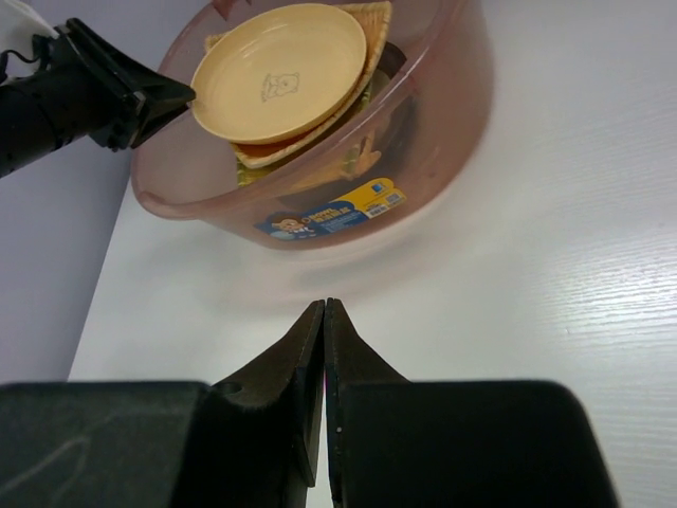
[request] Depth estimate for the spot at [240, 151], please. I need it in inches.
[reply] 16.4
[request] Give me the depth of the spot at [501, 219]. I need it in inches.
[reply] 14.3
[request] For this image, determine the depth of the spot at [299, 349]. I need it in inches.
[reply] 3.8
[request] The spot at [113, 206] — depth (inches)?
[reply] 35.1
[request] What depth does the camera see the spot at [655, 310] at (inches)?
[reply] 10.9
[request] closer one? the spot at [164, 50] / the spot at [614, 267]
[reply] spot at [614, 267]
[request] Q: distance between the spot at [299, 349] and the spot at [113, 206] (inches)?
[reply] 36.8
